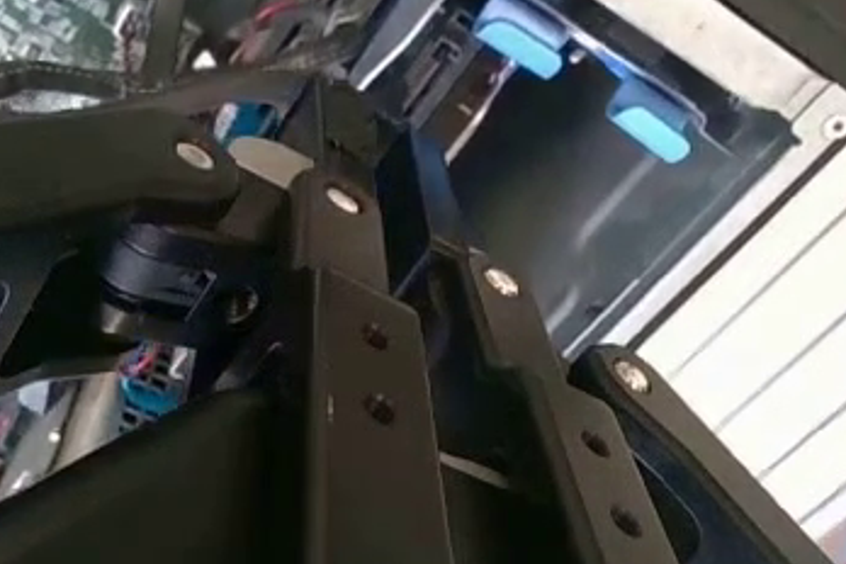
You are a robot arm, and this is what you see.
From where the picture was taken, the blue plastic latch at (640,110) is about 0.177 m away.
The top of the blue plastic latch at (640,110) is 0.157 m above the table.
